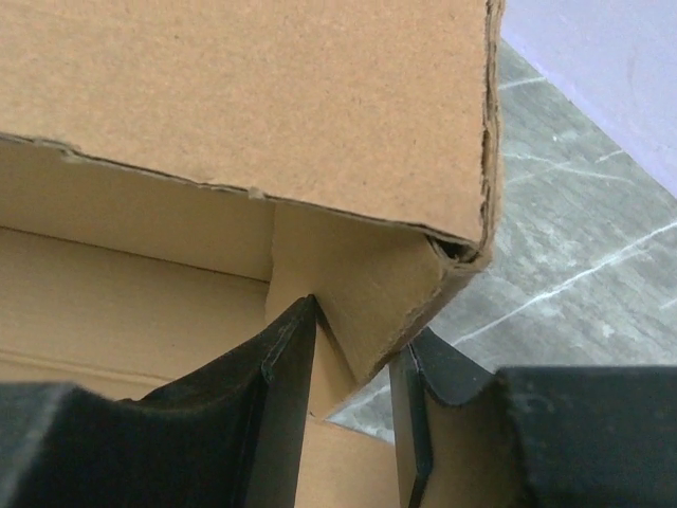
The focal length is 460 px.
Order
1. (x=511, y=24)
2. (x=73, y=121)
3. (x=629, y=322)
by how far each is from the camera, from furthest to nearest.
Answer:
(x=511, y=24) > (x=629, y=322) > (x=73, y=121)

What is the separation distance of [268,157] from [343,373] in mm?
82

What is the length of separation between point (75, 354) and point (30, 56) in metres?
0.180

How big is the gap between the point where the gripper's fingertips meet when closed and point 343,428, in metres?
0.096

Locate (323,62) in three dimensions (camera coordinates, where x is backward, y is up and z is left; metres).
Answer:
(-0.073, 0.030, 0.002)

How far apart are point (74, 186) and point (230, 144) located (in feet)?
0.488

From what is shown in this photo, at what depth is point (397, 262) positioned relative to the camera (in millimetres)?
83

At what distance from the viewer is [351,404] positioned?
0.226 meters

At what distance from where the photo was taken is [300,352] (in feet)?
0.391

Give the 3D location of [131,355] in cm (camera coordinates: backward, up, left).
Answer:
(-21.5, -4.6, 9.4)

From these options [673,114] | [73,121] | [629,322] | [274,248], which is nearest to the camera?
[73,121]

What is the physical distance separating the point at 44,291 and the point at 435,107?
0.216m

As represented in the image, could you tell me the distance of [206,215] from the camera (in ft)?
0.634

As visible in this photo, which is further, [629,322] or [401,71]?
[629,322]

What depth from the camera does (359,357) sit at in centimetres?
11.4

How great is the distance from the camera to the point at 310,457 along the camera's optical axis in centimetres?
21.1

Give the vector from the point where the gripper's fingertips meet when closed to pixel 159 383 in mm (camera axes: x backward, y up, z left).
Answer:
(-62, -40, 85)

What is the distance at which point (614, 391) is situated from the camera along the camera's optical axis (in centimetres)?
3.2

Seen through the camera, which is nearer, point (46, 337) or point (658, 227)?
point (46, 337)

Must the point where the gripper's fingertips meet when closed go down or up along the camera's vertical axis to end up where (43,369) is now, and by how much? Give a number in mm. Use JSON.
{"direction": "down", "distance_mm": 32}

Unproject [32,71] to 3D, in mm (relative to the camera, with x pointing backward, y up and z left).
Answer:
(-65, 25, 41)

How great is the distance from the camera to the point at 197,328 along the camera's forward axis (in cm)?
22.4

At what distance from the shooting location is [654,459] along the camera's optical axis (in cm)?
2.9

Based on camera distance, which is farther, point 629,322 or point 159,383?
point 629,322

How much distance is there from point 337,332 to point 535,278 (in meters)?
0.187

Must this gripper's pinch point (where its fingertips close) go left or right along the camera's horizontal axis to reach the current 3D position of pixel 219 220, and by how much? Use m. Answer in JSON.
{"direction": "left", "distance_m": 0.054}
